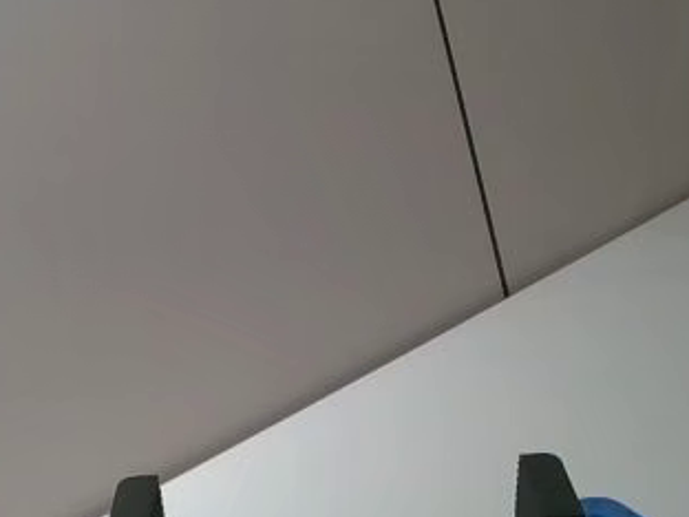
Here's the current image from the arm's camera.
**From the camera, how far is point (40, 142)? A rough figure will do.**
18 inches

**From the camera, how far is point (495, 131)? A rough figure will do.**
25 inches

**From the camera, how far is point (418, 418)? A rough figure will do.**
22 inches

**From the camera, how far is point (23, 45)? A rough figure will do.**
18 inches

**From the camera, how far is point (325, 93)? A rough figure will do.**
22 inches

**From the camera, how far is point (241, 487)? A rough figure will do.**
21 inches

